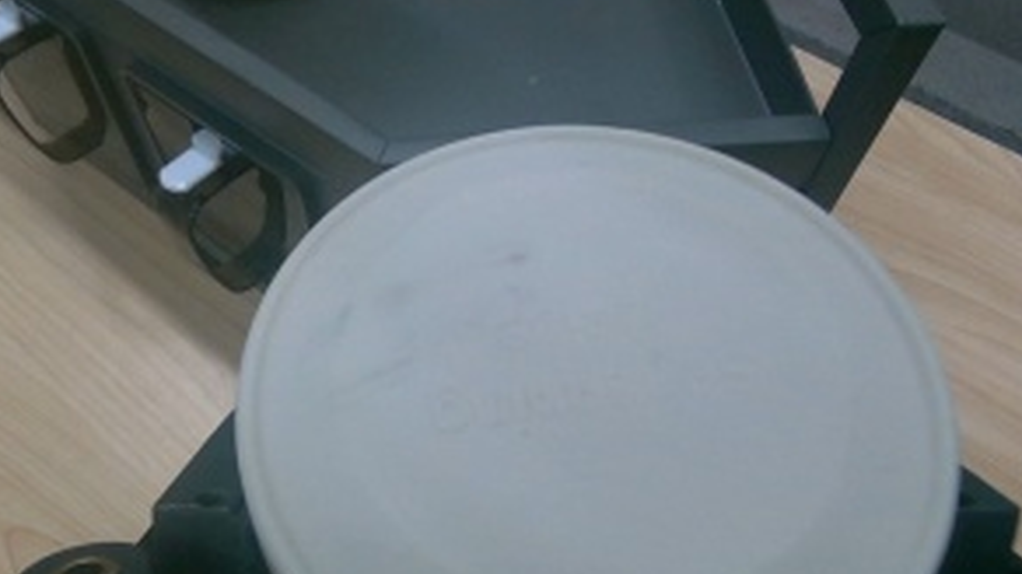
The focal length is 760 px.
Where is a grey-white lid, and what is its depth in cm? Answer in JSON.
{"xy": [596, 432], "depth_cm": 7.4}
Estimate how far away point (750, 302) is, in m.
0.081
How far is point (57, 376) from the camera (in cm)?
30.0
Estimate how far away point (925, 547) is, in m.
0.068
